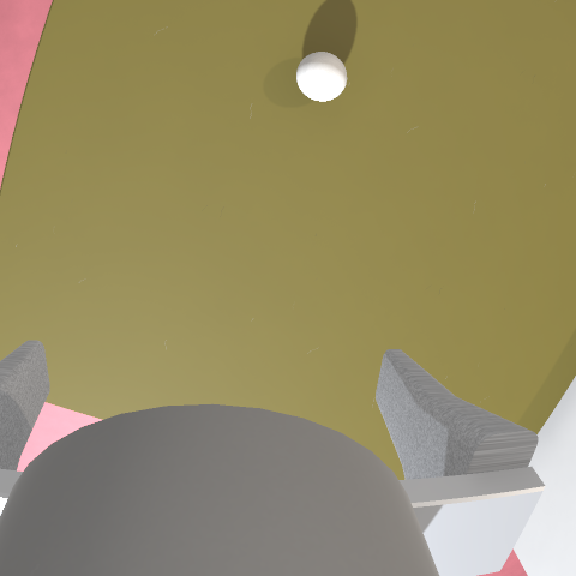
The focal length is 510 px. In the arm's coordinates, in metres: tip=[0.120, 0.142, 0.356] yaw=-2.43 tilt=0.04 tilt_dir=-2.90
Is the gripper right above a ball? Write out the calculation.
Ball: at (322, 76)
Spot straight below the gripper: (204, 158)
Error right in the image ≈ 0.085 m
Error up in the image ≈ 0.073 m
Image right, in the arm's axes = (cos(yaw), sin(yaw)) = (cos(-2.43), sin(-2.43)) = (-0.757, -0.653)
Image up, in the arm's axes = (-sin(yaw), cos(yaw)) = (0.653, -0.757)
Move = error right × image right + error up × image up = 0.085 × (-0.757, -0.653) + 0.073 × (0.653, -0.757) = (-0.017, -0.111) m
New position = tip + move = (0.120, 0.142) + (-0.017, -0.111) = (0.103, 0.031) m
Distance to move = √((-0.017)² + (-0.111)²) = 0.112 m
Lined up (within 0.02 m)? 0.112 ≥ 0.02, so no
